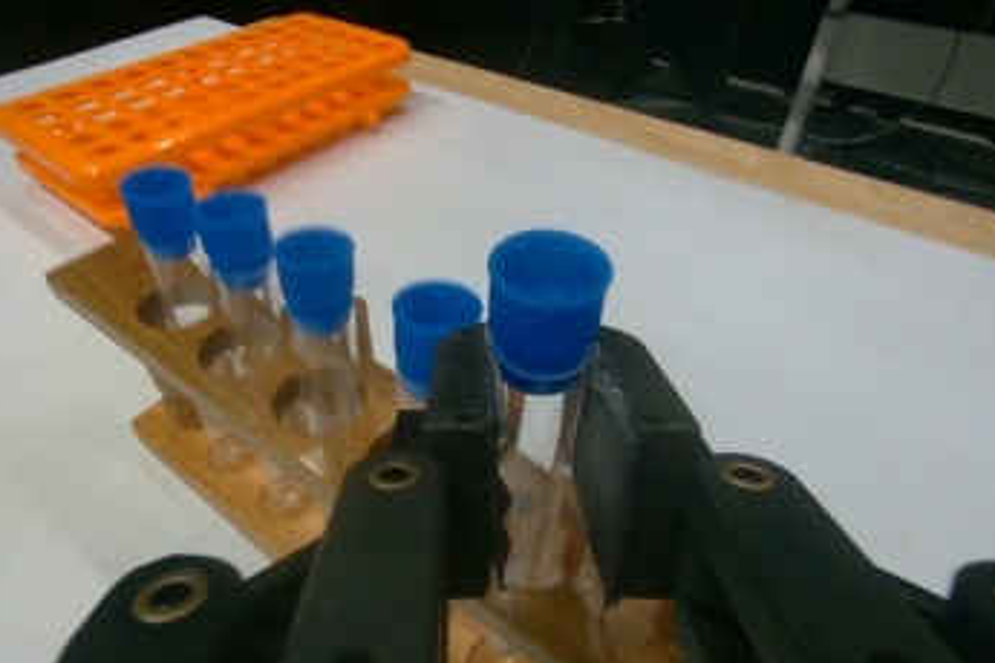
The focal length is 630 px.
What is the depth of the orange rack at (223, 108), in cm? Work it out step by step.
Real size ≈ 24.5 cm
Edge pixels: (34, 175), (408, 57)
Apparent size = √((408 − 34)² + (175 − 57)²) = 392 px
Distance = focal length × real size / apparent size = 630 × 24.5 / 392 = 39.4 cm
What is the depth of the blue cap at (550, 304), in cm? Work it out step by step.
Real size ≈ 2.0 cm
Edge pixels: (550, 232), (550, 393)
Apparent size = 393 − 232 = 161 px
Distance = focal length × real size / apparent size = 630 × 2.0 / 161 = 7.8 cm
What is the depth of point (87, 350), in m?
0.287
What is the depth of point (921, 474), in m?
0.235
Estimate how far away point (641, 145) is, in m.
0.473
